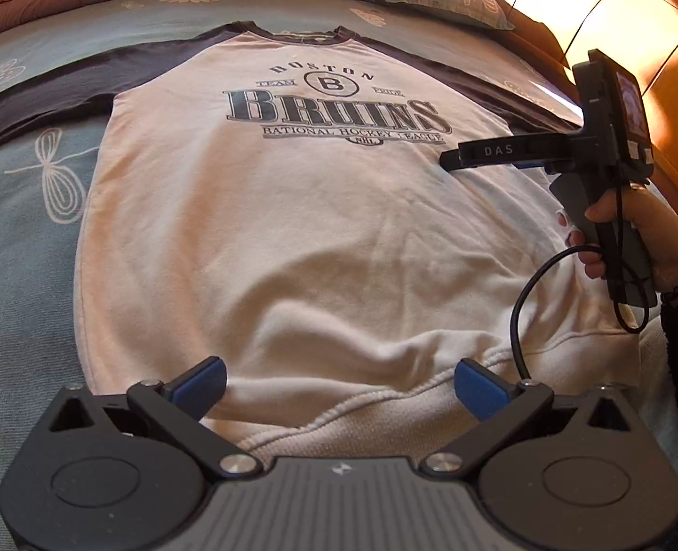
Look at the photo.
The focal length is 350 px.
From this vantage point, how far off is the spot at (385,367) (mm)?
166 mm
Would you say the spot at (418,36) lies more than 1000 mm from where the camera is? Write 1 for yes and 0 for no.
0
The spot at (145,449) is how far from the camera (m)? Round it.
0.06 m
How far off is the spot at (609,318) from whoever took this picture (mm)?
232 mm
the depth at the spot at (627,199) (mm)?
178 mm
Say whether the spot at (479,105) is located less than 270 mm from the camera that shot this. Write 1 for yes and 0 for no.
0
